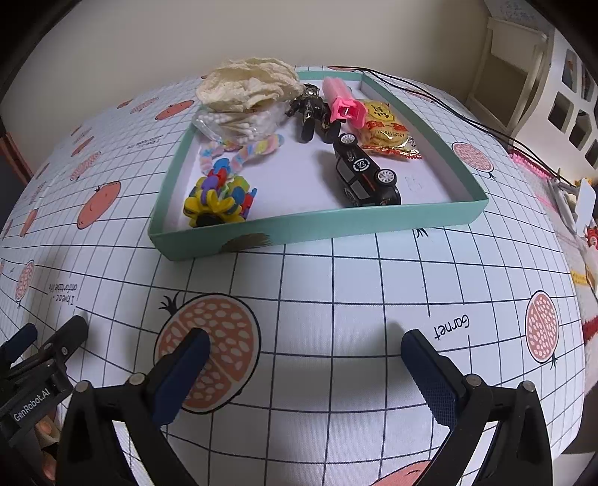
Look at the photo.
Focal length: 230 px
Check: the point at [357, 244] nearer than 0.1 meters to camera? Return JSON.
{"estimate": false}
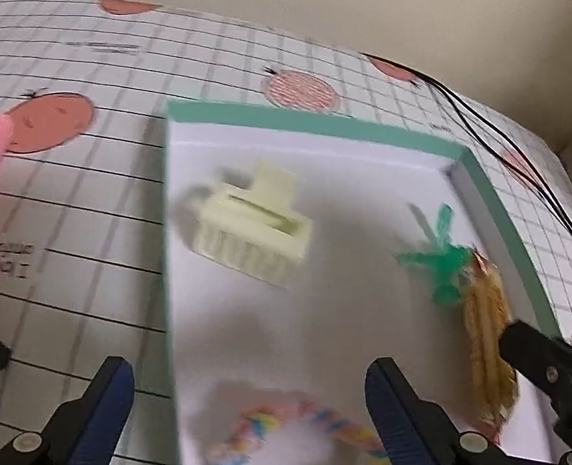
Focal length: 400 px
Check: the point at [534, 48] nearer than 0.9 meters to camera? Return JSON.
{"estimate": true}
